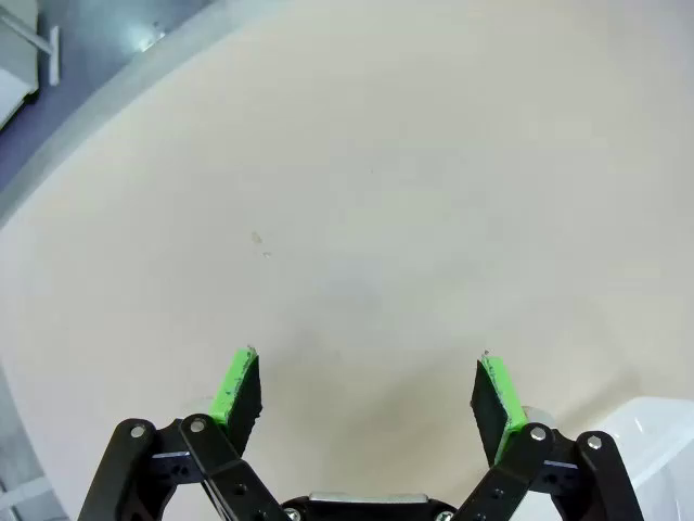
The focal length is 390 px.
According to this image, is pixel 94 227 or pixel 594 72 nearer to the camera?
pixel 594 72

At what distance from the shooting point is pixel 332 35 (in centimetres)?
26.7

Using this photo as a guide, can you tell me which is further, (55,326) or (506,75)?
(55,326)

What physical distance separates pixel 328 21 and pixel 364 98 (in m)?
0.082

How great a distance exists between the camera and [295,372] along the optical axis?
24.4 centimetres

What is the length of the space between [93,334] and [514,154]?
1.132ft

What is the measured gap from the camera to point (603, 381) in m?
0.213

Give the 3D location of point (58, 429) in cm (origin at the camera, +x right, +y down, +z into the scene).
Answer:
(-26.8, 15.1, 27.1)

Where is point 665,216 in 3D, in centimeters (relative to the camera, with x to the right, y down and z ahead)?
(22.9, -3.6, 21.5)

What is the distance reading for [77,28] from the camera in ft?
3.709

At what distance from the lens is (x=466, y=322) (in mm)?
231

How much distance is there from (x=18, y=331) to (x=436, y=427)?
38.9 cm

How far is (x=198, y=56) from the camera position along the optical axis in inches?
11.20

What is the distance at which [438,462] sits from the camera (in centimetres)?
22.4

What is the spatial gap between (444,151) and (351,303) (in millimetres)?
115

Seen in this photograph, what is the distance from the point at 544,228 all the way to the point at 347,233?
0.128 meters

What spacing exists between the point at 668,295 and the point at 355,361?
22.6 cm

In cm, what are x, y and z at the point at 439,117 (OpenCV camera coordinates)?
(6.2, -10.0, 24.7)

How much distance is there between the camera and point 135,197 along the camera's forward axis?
0.278 metres

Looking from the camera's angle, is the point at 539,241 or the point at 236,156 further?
the point at 236,156

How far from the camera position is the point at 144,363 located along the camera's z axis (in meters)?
0.261
